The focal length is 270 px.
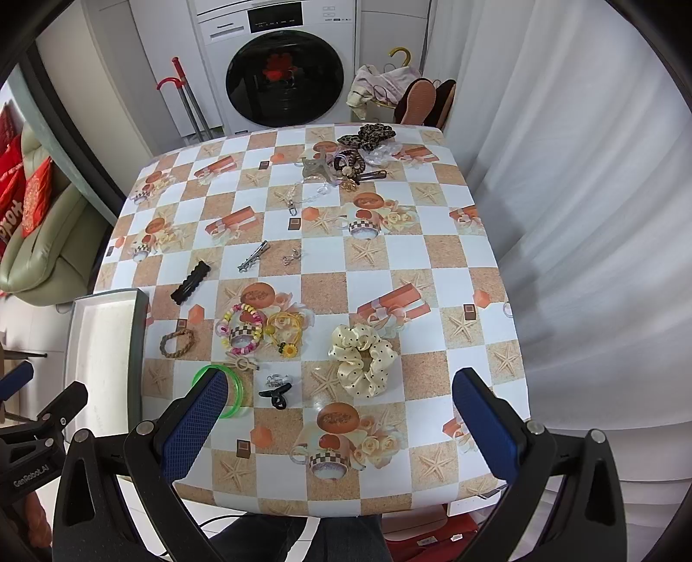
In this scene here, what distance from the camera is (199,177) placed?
48.0 centimetres

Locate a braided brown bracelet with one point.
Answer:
(177, 343)

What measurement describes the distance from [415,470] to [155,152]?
1274mm

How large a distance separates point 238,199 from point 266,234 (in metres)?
0.108

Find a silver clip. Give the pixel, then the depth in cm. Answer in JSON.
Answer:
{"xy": [254, 256], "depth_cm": 39.7}

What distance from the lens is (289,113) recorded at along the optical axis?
947mm

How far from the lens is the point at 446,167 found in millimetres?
487

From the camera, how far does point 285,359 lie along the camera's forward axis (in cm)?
34.3

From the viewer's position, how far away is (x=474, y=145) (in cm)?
65.5

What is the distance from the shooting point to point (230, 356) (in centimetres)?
34.1

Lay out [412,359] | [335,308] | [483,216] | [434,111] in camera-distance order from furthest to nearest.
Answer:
[434,111] > [483,216] > [335,308] > [412,359]

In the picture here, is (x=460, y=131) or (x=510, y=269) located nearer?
(x=510, y=269)

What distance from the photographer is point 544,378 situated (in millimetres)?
442

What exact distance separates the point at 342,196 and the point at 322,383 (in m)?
0.313

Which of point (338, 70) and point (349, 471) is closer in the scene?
point (349, 471)

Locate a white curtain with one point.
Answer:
[584, 195]

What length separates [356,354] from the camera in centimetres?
33.0

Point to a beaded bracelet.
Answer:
[242, 329]

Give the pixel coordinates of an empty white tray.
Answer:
(101,346)

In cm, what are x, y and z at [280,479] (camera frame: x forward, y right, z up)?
(27.8, -7.5, -23.7)

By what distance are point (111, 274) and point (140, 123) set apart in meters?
0.715

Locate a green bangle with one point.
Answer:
(238, 389)

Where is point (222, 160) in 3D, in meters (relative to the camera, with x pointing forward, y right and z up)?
(0.496, -0.257, 0.300)
